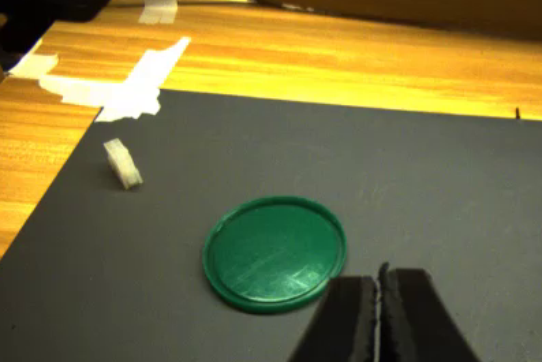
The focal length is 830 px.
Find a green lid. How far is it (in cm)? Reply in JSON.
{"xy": [273, 254], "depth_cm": 42.8}
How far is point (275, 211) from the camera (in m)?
0.452
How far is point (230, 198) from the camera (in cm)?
46.4
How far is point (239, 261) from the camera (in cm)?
42.4
